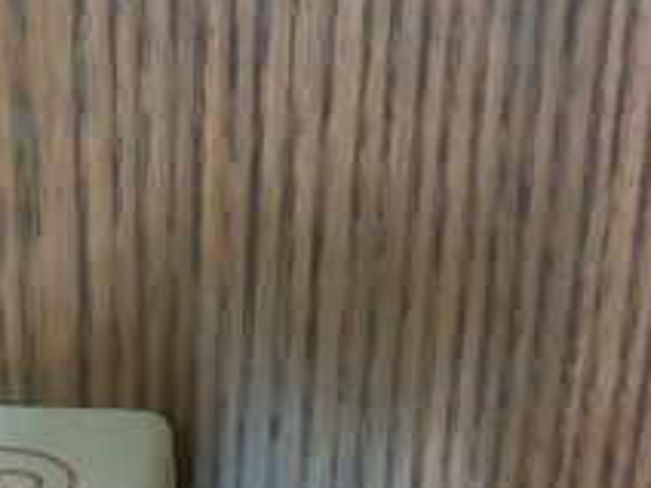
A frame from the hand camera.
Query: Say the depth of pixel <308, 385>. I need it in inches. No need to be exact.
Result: Depth: 4 in.
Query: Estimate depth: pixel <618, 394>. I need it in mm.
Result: The camera is 101 mm from pixel <618, 394>.
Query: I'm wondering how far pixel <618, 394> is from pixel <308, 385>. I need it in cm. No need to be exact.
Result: 3 cm
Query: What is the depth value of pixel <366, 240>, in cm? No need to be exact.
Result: Roughly 9 cm.
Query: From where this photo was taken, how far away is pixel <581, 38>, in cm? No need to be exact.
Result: Somewhere near 9 cm.
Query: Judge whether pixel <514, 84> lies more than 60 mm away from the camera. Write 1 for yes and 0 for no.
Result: 1
